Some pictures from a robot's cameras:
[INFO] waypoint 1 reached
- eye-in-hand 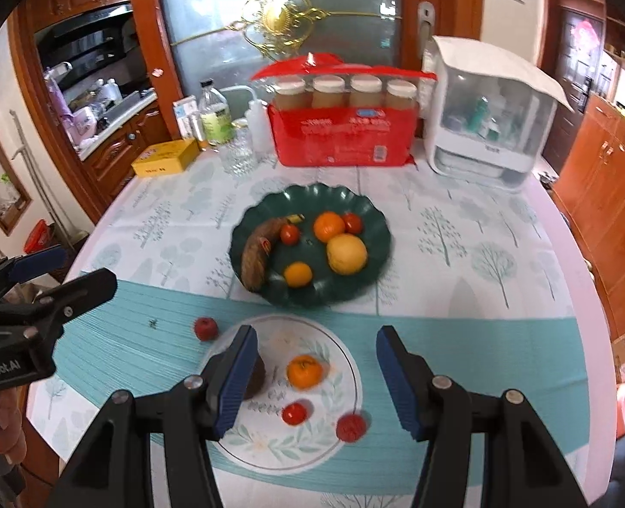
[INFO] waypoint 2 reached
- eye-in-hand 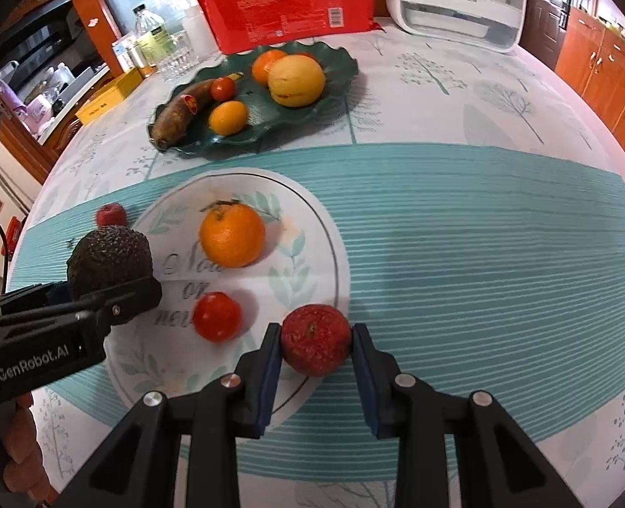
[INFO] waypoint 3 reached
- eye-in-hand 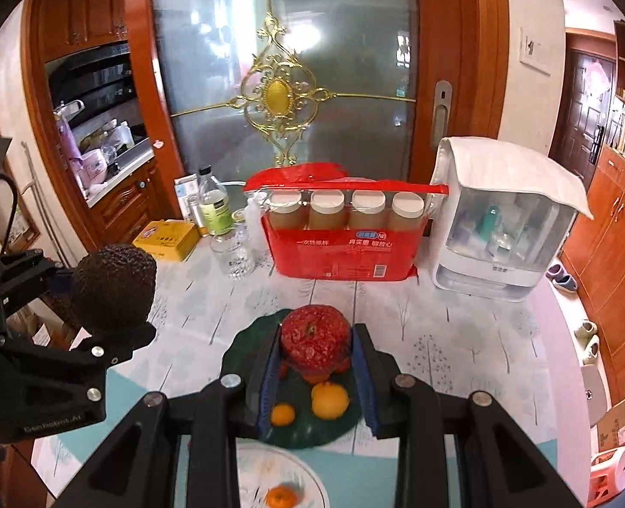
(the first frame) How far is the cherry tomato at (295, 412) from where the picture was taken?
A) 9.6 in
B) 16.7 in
A) 9.6 in
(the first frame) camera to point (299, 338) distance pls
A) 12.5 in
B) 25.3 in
A) 12.5 in
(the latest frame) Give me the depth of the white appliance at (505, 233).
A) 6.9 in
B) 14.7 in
B) 14.7 in
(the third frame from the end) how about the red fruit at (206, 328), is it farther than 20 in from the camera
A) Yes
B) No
B) No
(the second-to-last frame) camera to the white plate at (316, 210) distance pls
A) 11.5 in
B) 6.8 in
B) 6.8 in
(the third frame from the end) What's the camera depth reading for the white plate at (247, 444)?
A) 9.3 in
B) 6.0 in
A) 9.3 in
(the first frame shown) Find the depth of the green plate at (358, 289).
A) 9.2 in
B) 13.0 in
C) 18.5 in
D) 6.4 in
B) 13.0 in
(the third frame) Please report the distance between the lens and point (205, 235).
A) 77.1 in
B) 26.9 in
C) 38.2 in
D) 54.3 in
B) 26.9 in
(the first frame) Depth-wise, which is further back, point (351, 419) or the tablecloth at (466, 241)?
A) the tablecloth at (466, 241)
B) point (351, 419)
A) the tablecloth at (466, 241)
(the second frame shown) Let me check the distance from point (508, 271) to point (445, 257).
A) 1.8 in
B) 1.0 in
A) 1.8 in
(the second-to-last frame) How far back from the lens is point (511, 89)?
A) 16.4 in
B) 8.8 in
B) 8.8 in
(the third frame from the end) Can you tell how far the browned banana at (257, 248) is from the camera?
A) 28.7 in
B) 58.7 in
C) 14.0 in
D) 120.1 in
C) 14.0 in
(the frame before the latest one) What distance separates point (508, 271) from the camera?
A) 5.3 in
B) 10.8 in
A) 5.3 in
